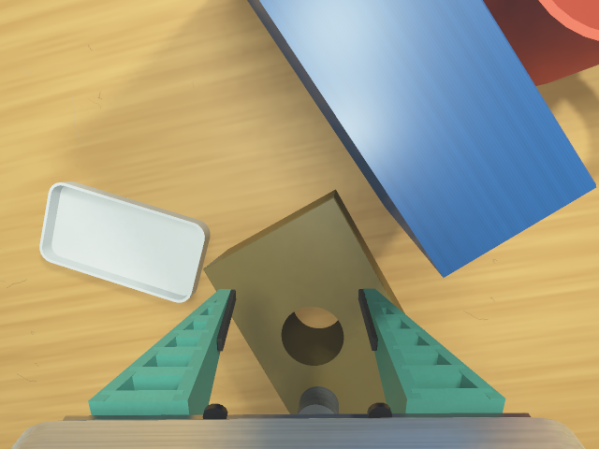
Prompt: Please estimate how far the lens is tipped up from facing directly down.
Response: 11 deg

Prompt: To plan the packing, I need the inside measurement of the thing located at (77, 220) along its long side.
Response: 92 mm

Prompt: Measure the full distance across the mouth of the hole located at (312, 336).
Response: 30 mm

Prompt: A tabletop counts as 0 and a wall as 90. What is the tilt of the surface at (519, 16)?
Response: 90 deg

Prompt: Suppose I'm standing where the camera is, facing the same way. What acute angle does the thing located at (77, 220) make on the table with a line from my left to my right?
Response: 16 deg

